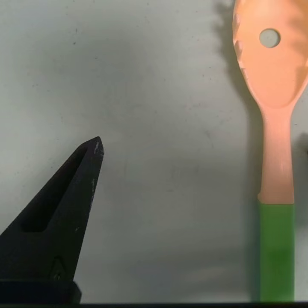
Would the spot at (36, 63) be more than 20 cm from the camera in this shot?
No.
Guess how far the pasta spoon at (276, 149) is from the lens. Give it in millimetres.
118 mm.
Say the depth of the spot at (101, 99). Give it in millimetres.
140 mm.
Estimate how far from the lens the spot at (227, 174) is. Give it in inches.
5.0 in.
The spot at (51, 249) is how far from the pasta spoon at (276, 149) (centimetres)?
9.6 cm.
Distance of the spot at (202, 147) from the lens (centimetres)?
13.0 cm.
